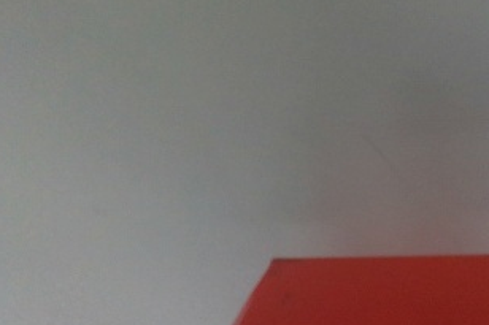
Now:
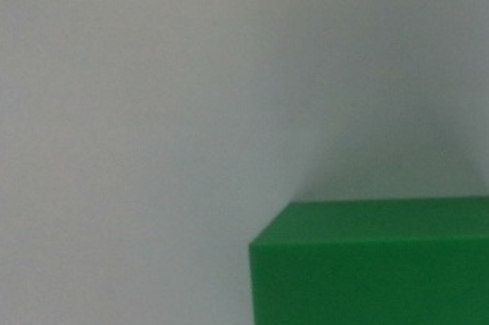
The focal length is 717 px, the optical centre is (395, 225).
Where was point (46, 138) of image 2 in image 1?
out of view
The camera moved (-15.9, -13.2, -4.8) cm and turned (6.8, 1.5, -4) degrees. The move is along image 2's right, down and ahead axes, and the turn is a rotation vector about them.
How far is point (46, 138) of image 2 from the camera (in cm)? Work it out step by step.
Same point in image 1: out of view, so can't triangulate
Depth ~ 16.9 cm
